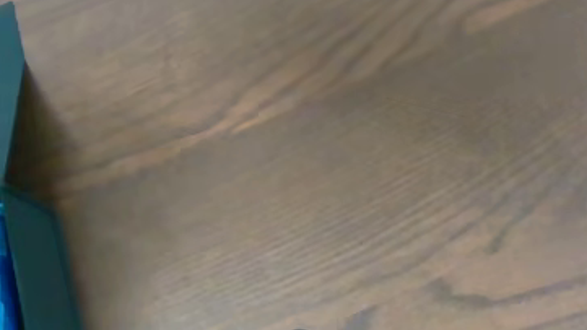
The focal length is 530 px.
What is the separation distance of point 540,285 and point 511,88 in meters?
0.16

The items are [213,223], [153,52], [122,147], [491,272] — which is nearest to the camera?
[491,272]

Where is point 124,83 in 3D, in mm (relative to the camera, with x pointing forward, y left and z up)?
(487, 159, 76)

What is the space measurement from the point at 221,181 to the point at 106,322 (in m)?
0.15

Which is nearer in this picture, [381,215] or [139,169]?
[381,215]

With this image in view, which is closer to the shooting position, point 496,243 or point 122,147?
point 496,243

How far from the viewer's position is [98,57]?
49.9 cm

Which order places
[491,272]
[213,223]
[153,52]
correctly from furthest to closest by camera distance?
[153,52] → [213,223] → [491,272]

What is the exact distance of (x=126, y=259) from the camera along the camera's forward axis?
43.1 centimetres

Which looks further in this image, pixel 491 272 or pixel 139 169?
pixel 139 169

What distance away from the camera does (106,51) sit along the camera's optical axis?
50.1 centimetres

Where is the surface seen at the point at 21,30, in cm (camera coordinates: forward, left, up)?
(51.8, 27.6, 13.7)

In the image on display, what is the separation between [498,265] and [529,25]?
8.46 inches

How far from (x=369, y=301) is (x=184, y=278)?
14.8 centimetres

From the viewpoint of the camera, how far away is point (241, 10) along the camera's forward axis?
50.5 centimetres

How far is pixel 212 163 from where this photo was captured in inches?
17.87

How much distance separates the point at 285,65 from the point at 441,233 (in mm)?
198

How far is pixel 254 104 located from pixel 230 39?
0.07 meters

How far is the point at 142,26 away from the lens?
1.665 ft

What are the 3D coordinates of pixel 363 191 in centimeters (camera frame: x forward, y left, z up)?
(43.7, -5.6, -2.1)

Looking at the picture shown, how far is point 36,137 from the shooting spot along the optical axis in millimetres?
475

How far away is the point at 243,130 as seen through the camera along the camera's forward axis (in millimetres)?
462

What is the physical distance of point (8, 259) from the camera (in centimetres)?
36.2
